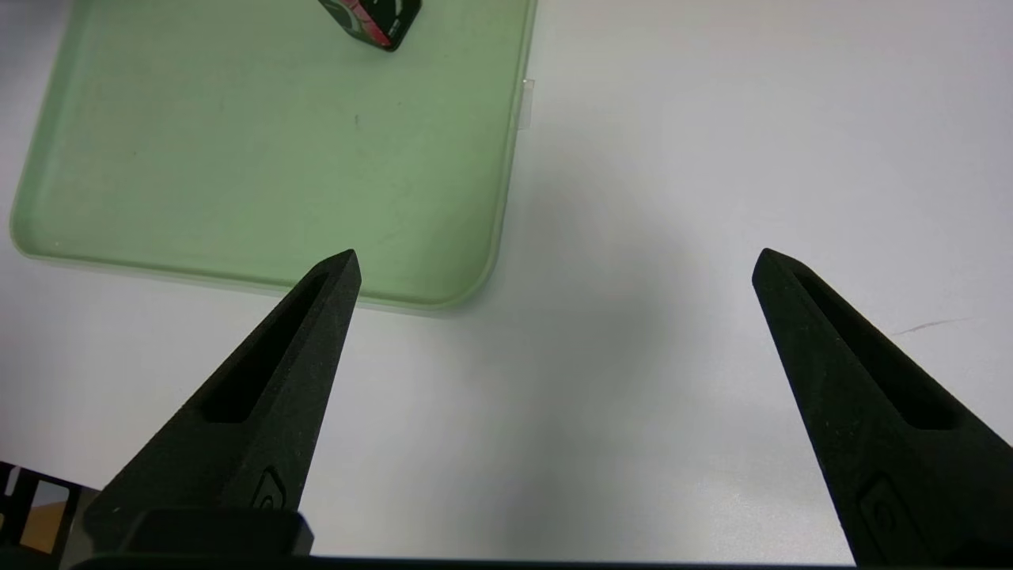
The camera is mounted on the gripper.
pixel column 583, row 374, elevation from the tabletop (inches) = 0.0
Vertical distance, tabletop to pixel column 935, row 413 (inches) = 6.9
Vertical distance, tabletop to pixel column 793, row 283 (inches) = 6.2
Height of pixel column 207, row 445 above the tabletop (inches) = 8.1
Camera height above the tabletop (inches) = 10.4
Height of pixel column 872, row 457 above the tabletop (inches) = 7.0
